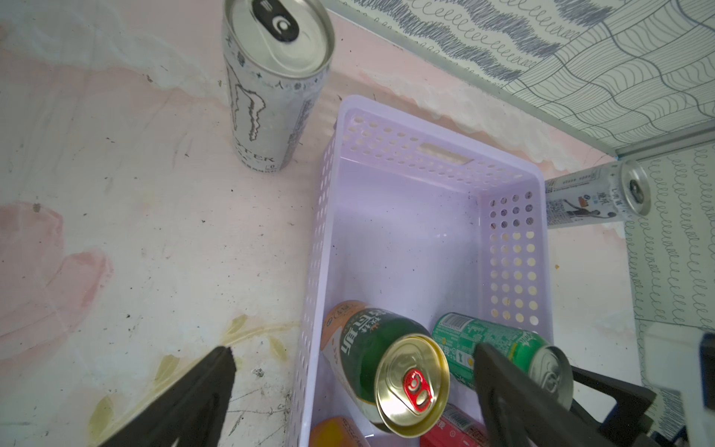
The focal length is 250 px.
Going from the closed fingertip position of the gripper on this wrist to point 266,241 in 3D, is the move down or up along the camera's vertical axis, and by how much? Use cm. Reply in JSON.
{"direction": "up", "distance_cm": 2.9}

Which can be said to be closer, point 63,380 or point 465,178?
point 63,380

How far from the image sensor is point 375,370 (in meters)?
0.150

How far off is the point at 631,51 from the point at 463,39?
23.9cm

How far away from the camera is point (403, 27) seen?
36.7 centimetres

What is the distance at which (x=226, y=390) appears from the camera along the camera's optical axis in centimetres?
9.1

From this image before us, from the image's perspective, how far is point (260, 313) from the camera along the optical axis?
23.2cm

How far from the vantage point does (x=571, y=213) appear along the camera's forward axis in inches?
10.78

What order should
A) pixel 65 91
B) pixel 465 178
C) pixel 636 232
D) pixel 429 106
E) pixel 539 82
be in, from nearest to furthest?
pixel 65 91, pixel 465 178, pixel 429 106, pixel 539 82, pixel 636 232

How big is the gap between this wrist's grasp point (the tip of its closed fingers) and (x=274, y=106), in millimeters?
126

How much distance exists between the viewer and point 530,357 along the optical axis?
0.201m

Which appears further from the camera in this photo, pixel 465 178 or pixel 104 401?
pixel 465 178

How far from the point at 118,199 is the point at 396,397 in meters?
0.252

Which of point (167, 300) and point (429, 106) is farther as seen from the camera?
point (429, 106)

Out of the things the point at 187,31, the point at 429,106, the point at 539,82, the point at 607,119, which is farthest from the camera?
the point at 607,119

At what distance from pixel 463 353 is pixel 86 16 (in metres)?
0.445

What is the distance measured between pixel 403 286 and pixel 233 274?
182 mm

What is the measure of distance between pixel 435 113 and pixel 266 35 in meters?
0.289

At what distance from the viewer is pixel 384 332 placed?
0.535 ft

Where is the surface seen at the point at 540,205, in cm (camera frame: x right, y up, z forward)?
(21.4, 1.3, 28.5)

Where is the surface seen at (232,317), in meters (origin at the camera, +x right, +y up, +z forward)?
(-0.107, -0.083, 0.223)

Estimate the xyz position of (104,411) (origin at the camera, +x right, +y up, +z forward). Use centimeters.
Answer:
(-18.2, -13.3, 18.3)

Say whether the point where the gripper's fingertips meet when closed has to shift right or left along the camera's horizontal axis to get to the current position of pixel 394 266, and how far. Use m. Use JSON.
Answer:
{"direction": "right", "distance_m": 0.048}

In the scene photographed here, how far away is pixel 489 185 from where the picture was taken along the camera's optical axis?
327 mm

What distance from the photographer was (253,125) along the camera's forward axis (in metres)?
0.164

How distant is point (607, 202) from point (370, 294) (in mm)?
249

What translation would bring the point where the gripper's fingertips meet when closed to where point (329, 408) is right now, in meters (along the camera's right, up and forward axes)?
(-0.023, -0.121, 0.146)
